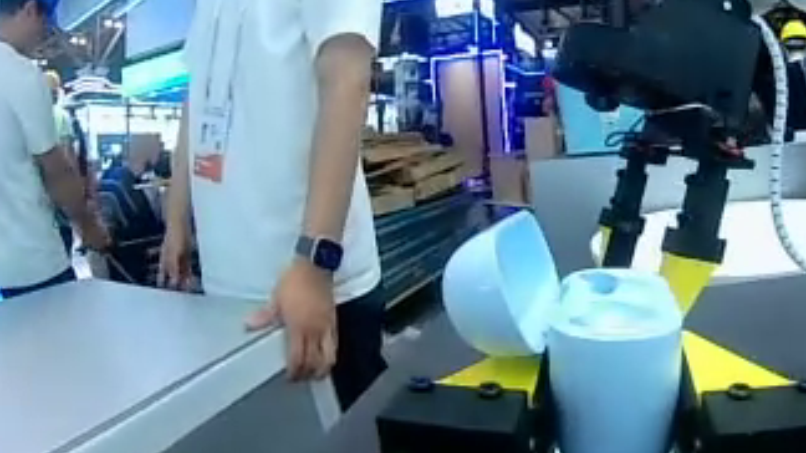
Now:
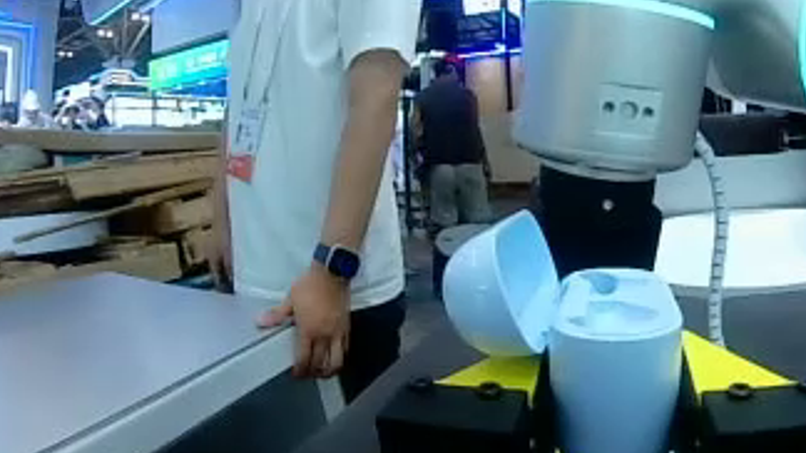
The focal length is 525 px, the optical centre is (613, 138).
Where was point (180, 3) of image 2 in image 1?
[153, 7]
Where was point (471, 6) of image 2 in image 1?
[444, 8]
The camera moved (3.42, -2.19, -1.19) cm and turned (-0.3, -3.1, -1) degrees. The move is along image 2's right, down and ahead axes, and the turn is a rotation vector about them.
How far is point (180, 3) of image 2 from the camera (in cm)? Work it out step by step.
In image 1: (153, 7)
Lens distortion: too large to triangulate
Depth by eye ≈ 329.5 cm
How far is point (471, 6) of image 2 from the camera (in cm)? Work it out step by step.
In image 1: (444, 8)
Lens distortion: too large to triangulate
Depth by eye ≈ 603.3 cm
